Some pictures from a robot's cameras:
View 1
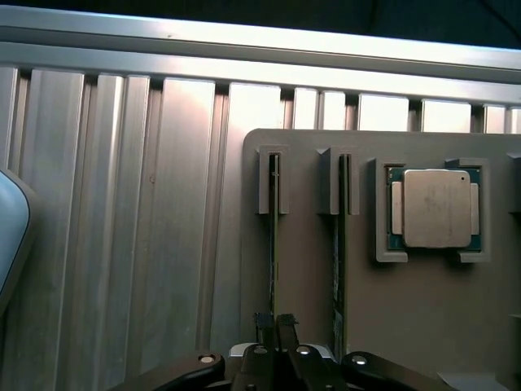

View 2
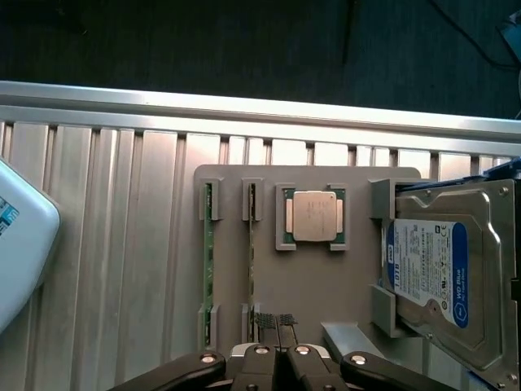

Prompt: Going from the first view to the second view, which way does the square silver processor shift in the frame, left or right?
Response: Left.

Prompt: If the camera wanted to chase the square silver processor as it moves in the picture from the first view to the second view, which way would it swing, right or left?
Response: Left.

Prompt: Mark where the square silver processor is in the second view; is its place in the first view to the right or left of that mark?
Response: Right.

